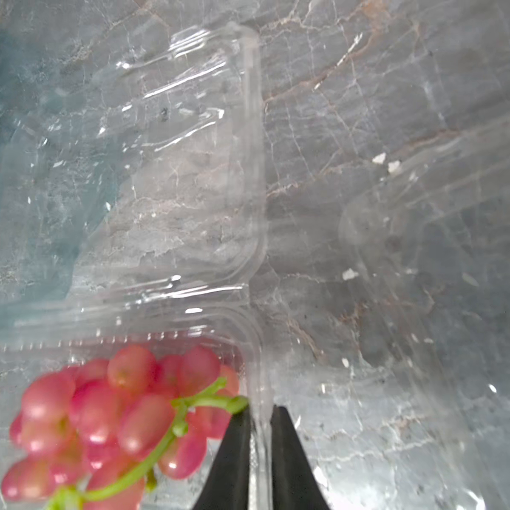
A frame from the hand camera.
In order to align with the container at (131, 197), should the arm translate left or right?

left

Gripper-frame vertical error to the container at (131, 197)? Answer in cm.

up: 3.9 centimeters

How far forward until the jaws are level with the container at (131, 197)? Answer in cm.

roughly 11.0 centimeters

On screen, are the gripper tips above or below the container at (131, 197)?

below

